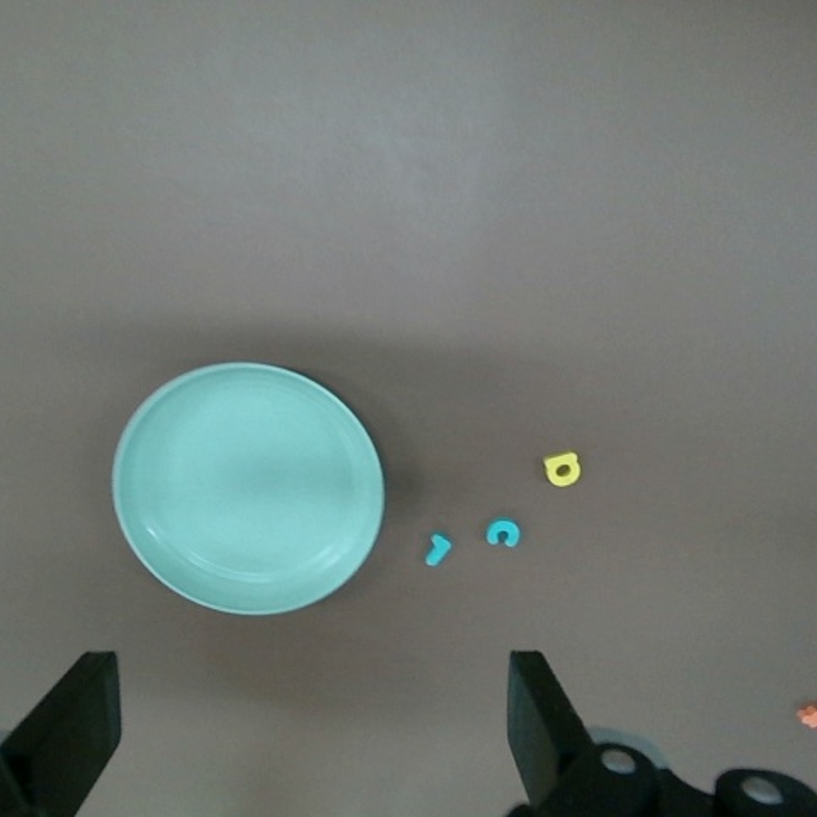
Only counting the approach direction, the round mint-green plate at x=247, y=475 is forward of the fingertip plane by 34.2 cm.
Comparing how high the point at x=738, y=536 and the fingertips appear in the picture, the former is higher.
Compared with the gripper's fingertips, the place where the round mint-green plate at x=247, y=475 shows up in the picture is higher.
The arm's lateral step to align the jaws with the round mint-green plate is 7.5 cm left.
